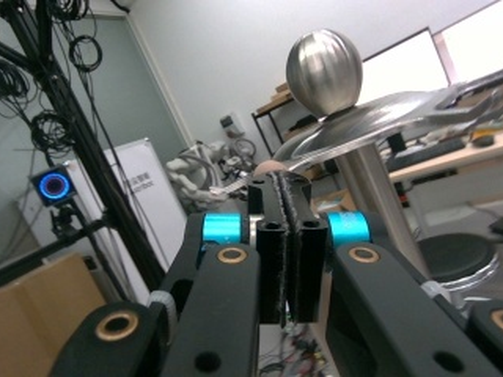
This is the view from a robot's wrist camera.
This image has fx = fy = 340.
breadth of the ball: 31 mm
